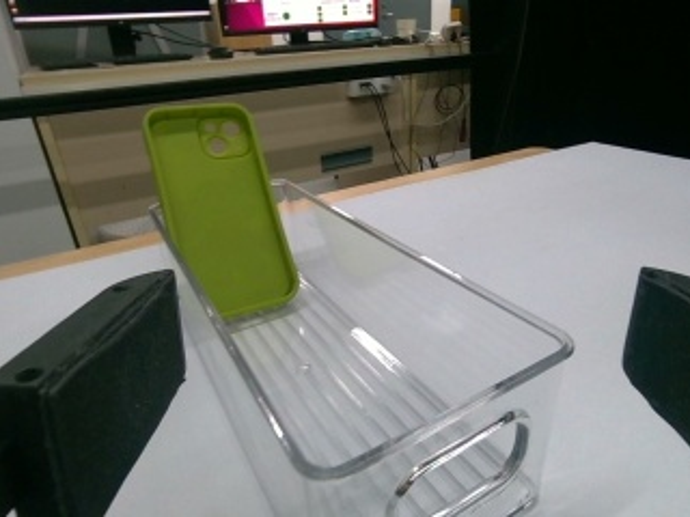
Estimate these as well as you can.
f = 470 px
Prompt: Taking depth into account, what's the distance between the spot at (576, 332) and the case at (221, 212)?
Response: Close to 24.2 centimeters.

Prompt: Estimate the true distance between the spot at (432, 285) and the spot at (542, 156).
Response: Estimated: 51.7 centimeters.

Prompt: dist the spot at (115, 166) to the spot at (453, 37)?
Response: Around 129.4 centimeters.

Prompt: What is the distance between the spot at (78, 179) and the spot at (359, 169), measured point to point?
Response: Roughly 91.4 centimeters in a straight line.

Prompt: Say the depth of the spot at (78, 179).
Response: 132.0 centimeters.

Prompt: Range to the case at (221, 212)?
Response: About 32.2 centimeters from the camera.

